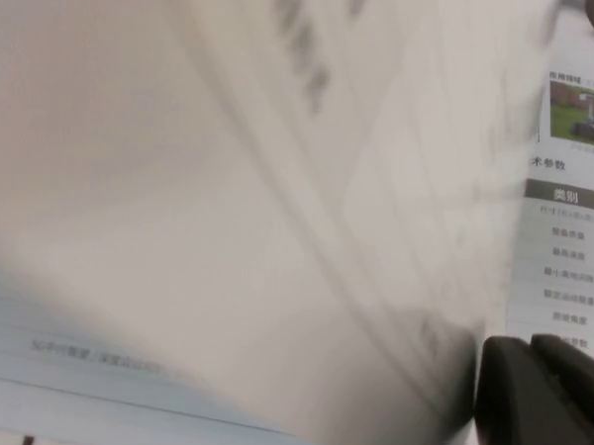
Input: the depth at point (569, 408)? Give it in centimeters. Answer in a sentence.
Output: In camera coordinates, point (569, 408) has a depth of 8.4 cm.
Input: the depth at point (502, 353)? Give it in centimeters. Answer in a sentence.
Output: In camera coordinates, point (502, 353) has a depth of 10.1 cm.
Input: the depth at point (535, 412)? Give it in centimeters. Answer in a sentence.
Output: In camera coordinates, point (535, 412) has a depth of 8.3 cm.
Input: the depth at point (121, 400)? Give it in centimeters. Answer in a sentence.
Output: In camera coordinates, point (121, 400) has a depth of 19.2 cm.
